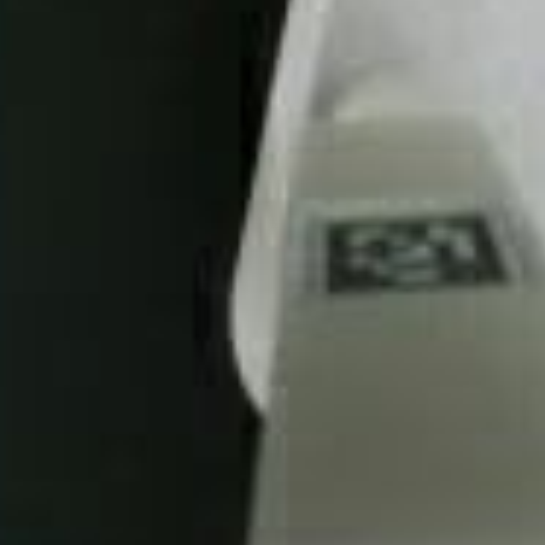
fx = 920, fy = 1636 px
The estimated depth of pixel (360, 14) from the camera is 0.191 m.
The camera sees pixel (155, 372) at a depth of 0.204 m.
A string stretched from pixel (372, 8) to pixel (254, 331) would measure 0.045 m.
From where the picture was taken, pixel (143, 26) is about 0.196 m away.
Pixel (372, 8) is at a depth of 0.190 m.
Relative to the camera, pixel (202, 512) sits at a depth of 0.206 m.
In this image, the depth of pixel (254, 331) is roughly 0.193 m.
